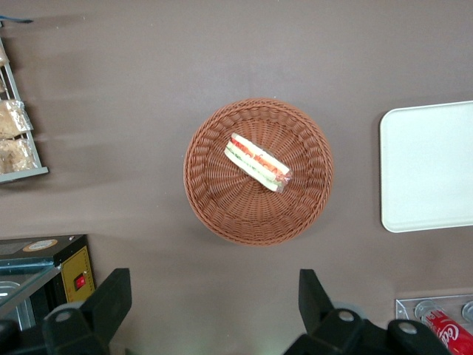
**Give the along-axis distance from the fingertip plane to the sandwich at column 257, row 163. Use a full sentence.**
Only counting the approach direction, the sandwich at column 257, row 163 is forward of the fingertip plane by 14.1 inches.

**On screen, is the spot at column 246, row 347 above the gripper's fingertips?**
No.

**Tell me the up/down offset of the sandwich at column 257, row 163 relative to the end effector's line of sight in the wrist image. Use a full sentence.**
The gripper's vertical error to the sandwich at column 257, row 163, expressed in its own frame, is 1.0 inches up.

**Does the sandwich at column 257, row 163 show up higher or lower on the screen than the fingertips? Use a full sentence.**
The sandwich at column 257, row 163 is higher in the picture.

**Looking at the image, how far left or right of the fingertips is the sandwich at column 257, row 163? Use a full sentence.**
Seen from the wrist camera, the sandwich at column 257, row 163 is offset from the fingertips by 1.9 inches to the right.

